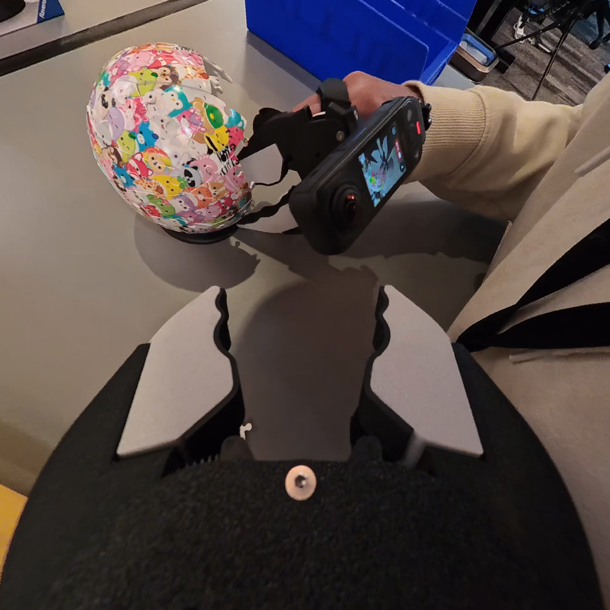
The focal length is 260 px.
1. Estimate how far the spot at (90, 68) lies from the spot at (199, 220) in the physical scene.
approx. 11.7 inches
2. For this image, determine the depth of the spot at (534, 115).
approx. 10.0 inches
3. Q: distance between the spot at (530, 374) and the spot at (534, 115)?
approx. 10.0 inches
